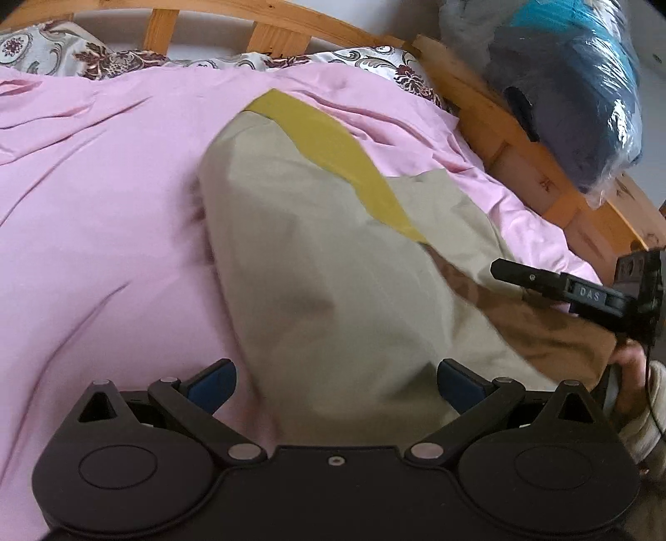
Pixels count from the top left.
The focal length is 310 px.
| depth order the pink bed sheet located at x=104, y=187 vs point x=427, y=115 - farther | point x=427, y=115 |
